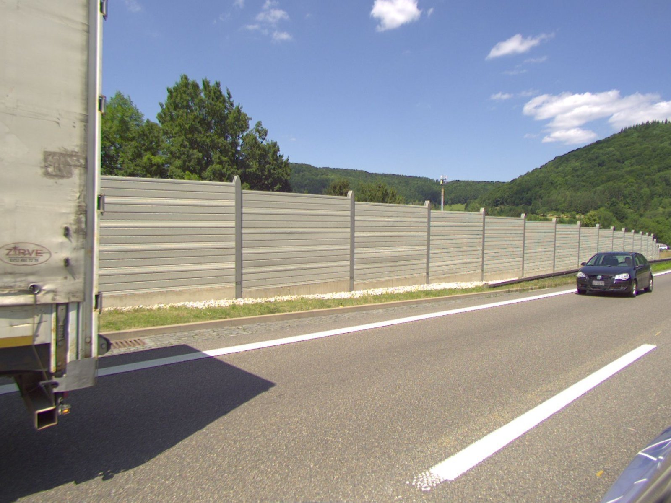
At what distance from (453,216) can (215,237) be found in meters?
10.2

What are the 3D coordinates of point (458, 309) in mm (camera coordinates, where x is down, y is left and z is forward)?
(1383, -3005, 10397)

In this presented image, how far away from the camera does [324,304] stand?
32.9ft

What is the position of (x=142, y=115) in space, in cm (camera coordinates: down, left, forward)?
(-88, 129, 272)

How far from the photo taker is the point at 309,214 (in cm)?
1197

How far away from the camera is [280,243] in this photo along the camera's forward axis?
1137 cm

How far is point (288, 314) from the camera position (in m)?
8.79

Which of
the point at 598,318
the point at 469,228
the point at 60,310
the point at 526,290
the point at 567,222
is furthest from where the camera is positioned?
the point at 567,222

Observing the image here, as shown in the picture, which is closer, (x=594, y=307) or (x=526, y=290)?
(x=594, y=307)

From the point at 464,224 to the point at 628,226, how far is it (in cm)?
2574

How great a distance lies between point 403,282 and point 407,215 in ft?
7.53

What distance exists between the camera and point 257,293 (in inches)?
429

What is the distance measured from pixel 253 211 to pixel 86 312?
442 cm

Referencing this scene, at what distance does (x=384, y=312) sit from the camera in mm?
9992

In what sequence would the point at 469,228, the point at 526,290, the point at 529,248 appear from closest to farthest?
the point at 526,290
the point at 469,228
the point at 529,248

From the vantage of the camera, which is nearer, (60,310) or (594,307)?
(60,310)

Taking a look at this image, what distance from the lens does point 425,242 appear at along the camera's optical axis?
51.3 ft

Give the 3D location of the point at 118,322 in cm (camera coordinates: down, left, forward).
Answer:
(124, 393, 736)

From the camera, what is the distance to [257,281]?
10900 millimetres

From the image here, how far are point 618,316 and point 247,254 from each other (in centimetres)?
870

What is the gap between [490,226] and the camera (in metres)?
18.7

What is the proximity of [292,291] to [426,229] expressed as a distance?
6353 millimetres

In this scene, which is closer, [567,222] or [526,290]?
[526,290]
